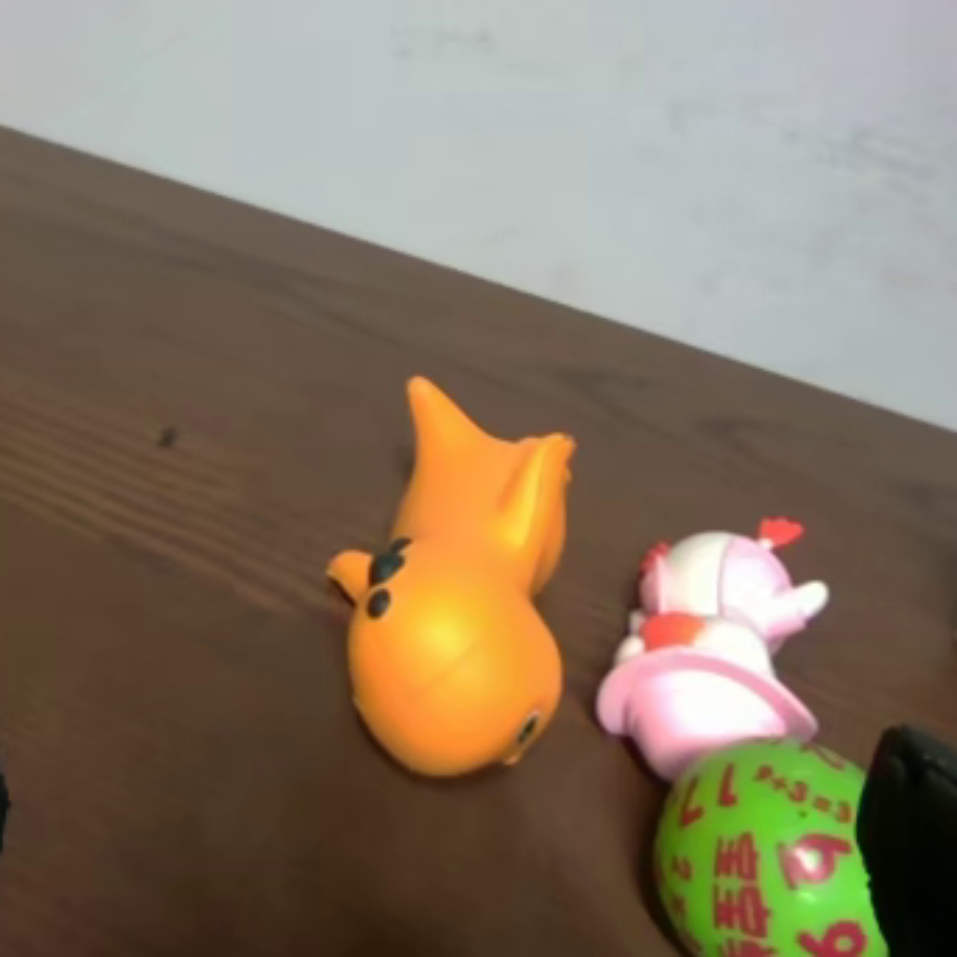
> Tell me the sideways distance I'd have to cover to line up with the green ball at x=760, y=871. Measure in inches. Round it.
3 inches to the right.
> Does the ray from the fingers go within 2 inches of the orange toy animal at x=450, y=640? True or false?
False.
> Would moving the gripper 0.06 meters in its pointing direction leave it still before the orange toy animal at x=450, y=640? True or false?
True.
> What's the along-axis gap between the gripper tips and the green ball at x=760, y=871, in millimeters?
82 millimeters.
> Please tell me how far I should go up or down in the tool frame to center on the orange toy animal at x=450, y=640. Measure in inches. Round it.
3 inches down.
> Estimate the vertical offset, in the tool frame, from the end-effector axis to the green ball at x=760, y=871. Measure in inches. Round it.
5 inches down.
